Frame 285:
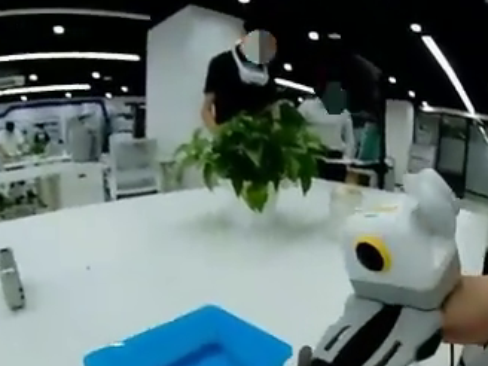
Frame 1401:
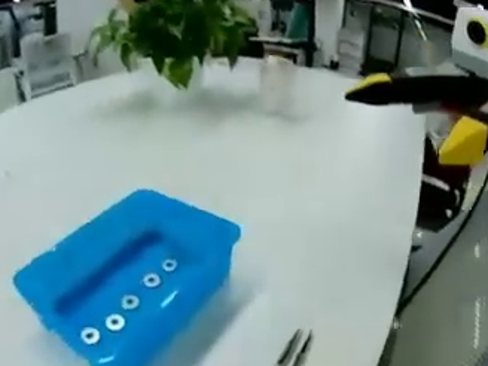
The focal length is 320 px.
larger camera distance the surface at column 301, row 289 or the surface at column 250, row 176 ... The surface at column 250, row 176.
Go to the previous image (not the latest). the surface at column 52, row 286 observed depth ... 447 mm.
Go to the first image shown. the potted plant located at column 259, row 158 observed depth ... 703 mm.
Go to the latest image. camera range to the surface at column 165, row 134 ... 591 mm.
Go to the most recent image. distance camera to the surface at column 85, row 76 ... 2576 mm.
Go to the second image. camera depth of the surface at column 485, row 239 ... 252 mm.
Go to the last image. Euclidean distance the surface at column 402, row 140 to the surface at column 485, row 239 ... 545 mm.
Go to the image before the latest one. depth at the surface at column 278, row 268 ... 578 mm.
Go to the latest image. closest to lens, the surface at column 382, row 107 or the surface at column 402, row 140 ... The surface at column 402, row 140.
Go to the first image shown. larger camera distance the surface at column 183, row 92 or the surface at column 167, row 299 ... The surface at column 183, row 92.
